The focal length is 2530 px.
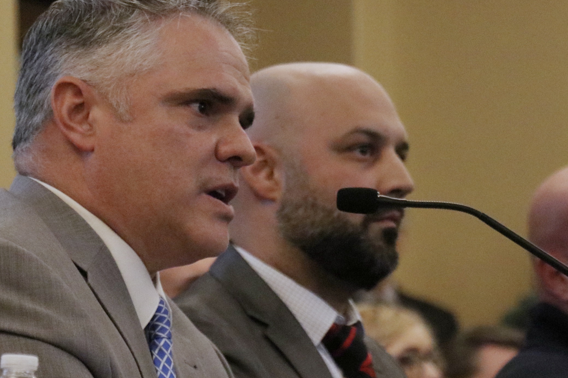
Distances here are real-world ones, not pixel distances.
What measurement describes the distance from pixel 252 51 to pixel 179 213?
0.64 meters

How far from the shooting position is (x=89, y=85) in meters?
3.43

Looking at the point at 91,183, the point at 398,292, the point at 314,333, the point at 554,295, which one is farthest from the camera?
the point at 398,292

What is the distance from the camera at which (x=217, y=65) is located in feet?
11.5

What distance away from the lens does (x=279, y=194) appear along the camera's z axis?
16.8ft

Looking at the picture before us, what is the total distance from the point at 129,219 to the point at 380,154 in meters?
1.80

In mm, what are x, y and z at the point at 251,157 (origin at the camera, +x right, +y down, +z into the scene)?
(-45, -44, 3558)

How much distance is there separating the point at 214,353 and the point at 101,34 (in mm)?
680

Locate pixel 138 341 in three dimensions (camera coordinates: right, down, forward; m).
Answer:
(-0.18, 0.19, 3.14)

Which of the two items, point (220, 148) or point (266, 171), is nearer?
point (220, 148)

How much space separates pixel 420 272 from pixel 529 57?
1266 millimetres

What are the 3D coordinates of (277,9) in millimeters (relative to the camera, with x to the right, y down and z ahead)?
(-33, -880, 12427)

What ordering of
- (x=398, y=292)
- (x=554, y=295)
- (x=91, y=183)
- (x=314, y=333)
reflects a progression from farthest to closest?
1. (x=398, y=292)
2. (x=554, y=295)
3. (x=314, y=333)
4. (x=91, y=183)

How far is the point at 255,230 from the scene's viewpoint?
516 centimetres

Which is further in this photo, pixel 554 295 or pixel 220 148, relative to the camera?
pixel 554 295

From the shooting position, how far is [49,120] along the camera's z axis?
346 cm

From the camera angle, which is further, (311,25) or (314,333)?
(311,25)

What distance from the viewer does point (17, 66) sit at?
27.7ft

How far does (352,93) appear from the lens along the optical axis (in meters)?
5.16

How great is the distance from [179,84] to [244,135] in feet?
0.51

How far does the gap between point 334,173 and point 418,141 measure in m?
8.27

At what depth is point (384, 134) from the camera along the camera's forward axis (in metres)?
5.14

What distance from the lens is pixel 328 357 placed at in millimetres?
4847
